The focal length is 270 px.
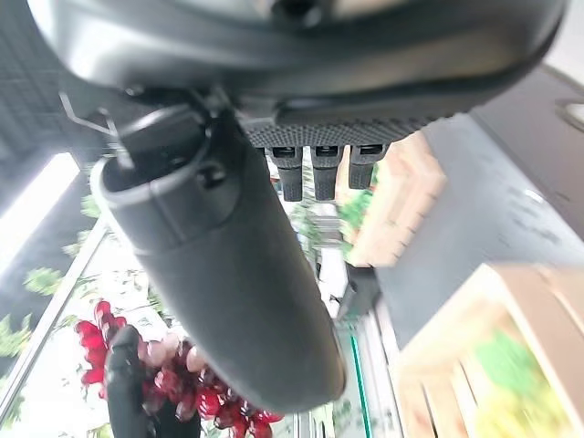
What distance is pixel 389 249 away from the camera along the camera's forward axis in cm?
86.3

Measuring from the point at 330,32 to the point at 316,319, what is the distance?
7.1cm

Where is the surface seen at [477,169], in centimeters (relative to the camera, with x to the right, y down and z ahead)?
(38.1, -11.9, 55.5)

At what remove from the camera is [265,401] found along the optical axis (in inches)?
3.42

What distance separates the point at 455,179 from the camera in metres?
0.624

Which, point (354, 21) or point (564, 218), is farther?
point (564, 218)

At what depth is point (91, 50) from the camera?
42 millimetres

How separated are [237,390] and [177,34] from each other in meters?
0.089

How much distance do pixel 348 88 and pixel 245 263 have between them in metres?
0.041

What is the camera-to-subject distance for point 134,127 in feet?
0.162

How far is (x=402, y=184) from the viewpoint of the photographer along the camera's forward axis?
63.7 centimetres

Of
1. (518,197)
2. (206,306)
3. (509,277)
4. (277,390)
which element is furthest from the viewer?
(518,197)

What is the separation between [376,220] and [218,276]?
737 mm

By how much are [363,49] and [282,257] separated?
0.151ft

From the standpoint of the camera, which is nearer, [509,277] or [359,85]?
[359,85]

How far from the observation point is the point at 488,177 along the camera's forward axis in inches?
20.61

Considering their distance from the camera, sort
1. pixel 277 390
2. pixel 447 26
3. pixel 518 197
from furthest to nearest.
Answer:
pixel 518 197 > pixel 277 390 > pixel 447 26

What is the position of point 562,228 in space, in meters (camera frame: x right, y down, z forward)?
(0.388, 0.001, 0.384)

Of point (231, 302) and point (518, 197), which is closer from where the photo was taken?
point (231, 302)

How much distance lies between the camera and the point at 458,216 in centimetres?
61.0

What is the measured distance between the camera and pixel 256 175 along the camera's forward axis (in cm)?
6.0

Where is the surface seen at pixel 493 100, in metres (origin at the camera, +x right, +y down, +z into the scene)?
(0.458, -0.287, 0.614)

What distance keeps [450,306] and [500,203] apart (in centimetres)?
22.9
